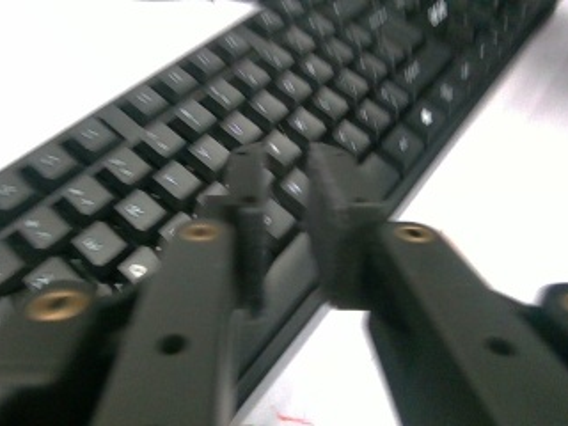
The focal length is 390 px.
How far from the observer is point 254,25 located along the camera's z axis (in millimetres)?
205

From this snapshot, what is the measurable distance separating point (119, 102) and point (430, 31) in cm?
18.3

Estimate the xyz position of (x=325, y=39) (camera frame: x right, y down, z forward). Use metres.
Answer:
(0.022, -0.093, 0.208)

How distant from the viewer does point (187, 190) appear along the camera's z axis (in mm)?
148

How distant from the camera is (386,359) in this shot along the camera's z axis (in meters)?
0.08

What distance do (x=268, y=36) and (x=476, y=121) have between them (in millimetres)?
127

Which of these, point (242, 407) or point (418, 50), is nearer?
point (242, 407)

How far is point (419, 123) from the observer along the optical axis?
0.625 feet

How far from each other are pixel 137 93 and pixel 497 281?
182 millimetres

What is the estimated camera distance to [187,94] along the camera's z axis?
17.5 centimetres

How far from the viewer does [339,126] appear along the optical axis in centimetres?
17.9

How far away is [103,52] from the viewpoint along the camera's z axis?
20.8 centimetres

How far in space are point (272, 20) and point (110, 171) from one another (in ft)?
0.40

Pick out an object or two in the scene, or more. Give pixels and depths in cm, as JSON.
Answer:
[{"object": "lowest key rows", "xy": [279, 220], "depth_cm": 15.1}]

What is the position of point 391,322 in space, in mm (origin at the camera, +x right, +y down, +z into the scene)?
(21, 21, 76)

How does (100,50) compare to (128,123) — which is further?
(100,50)

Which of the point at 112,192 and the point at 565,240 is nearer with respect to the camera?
the point at 112,192

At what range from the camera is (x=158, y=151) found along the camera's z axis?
15.5cm
